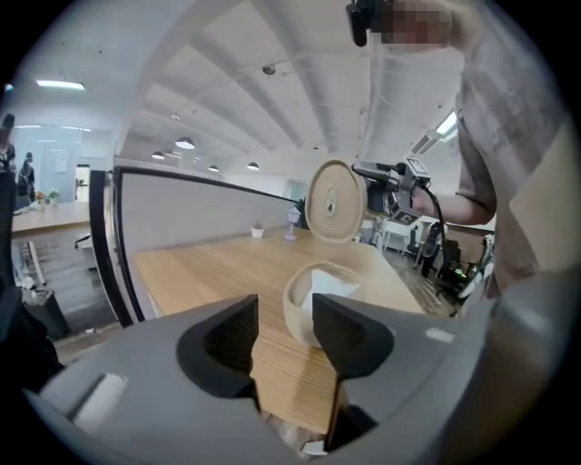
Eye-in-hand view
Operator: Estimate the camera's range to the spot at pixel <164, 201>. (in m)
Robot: 0.362
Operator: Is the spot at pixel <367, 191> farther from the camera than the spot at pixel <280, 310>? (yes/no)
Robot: yes
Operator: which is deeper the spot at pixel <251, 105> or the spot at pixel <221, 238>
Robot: spot at pixel <251, 105>
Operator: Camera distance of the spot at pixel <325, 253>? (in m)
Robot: 0.664
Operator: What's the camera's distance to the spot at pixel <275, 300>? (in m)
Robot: 0.286
